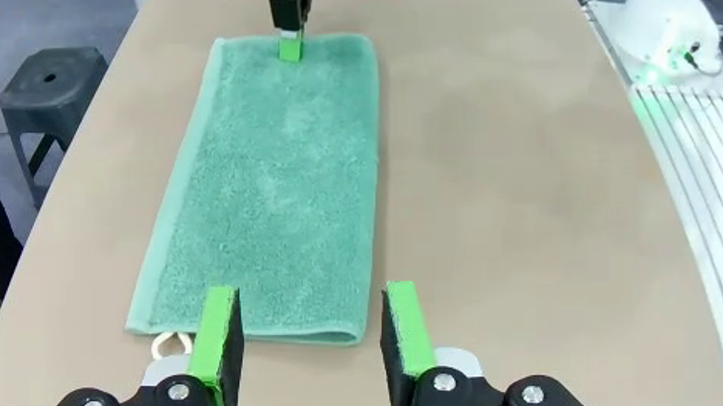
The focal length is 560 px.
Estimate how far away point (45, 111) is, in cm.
131.9
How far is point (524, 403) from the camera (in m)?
0.093
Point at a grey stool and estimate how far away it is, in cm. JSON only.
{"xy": [47, 96], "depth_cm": 133.9}
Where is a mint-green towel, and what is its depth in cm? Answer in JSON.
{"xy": [268, 212], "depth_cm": 47.2}
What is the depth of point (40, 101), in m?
1.328
